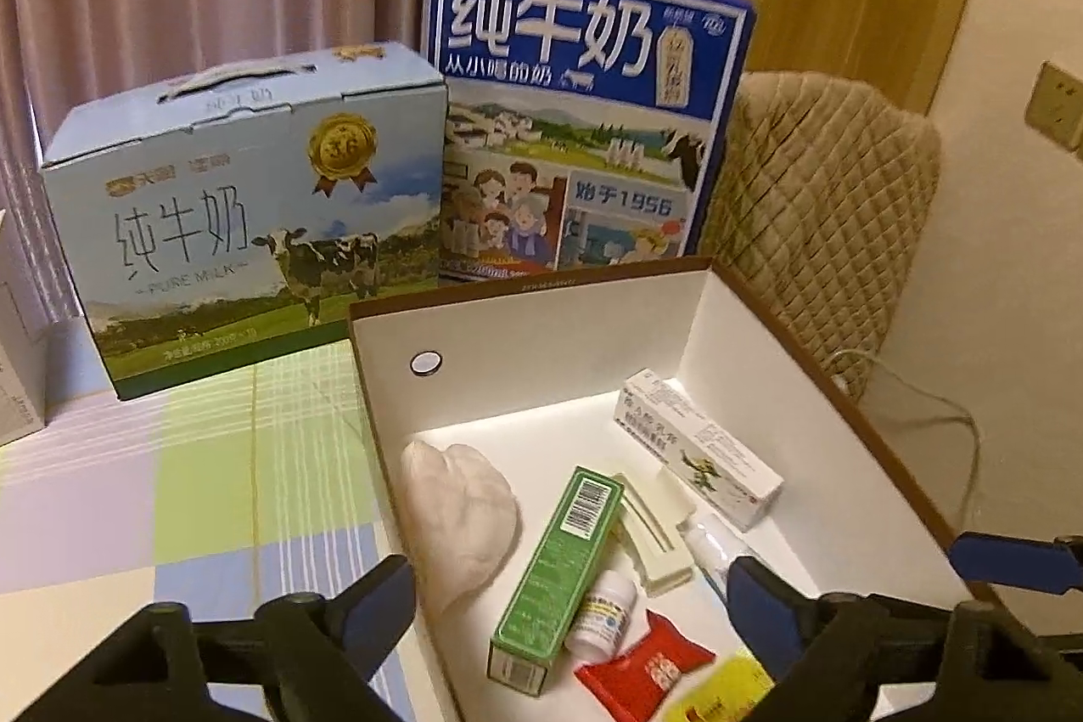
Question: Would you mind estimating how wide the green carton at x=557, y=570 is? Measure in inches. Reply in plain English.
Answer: Edge to edge, the green carton at x=557, y=570 spans 1.2in.

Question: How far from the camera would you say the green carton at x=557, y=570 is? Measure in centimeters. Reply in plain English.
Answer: In camera coordinates, the green carton at x=557, y=570 has a depth of 30.4cm.

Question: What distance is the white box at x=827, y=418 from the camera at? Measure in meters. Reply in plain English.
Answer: From the viewpoint of this photo, the white box at x=827, y=418 is 0.349m away.

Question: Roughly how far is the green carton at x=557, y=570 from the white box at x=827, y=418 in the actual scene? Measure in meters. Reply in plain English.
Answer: From the green carton at x=557, y=570 to the white box at x=827, y=418 it is 0.177m.

